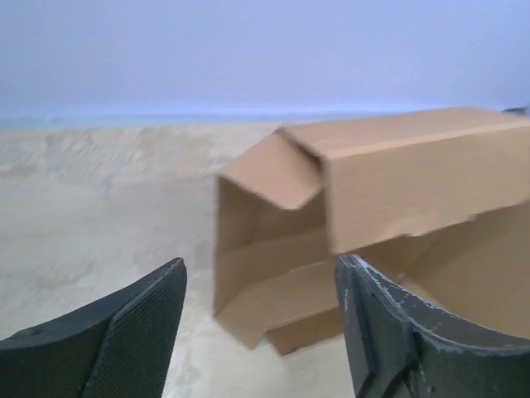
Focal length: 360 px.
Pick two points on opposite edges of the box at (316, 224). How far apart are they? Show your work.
Actual span ~ 30.6 cm
Edge pixels: (214, 297), (481, 108)
Span in pixels = sqrt((481 - 214)**2 + (297 - 108)**2) = 327 px
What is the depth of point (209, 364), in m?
0.39
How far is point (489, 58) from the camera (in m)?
0.70
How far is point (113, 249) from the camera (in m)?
0.43
